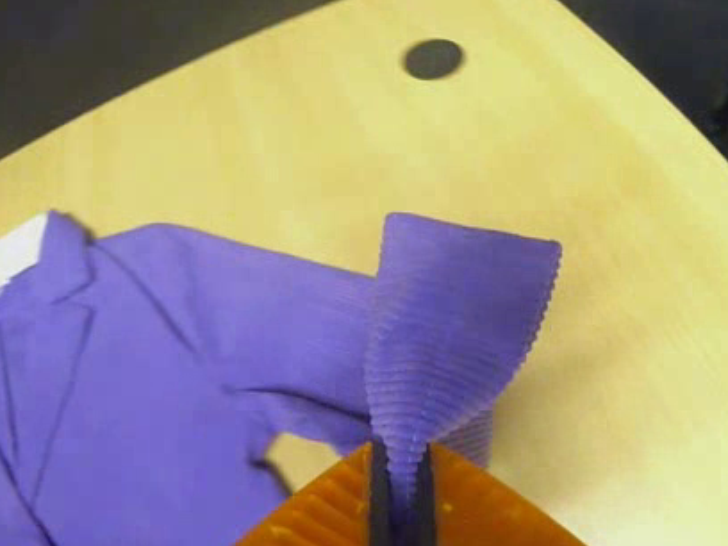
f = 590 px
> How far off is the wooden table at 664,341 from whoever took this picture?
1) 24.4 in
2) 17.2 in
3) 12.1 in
3) 12.1 in
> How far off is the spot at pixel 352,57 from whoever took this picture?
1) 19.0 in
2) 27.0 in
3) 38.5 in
1) 19.0 in
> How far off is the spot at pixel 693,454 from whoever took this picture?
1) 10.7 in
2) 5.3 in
1) 10.7 in
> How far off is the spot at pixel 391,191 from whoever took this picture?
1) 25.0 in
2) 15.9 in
2) 15.9 in
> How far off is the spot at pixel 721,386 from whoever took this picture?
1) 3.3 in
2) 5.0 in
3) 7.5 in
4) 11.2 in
4) 11.2 in
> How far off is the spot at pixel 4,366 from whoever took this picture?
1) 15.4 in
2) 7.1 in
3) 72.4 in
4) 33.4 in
1) 15.4 in
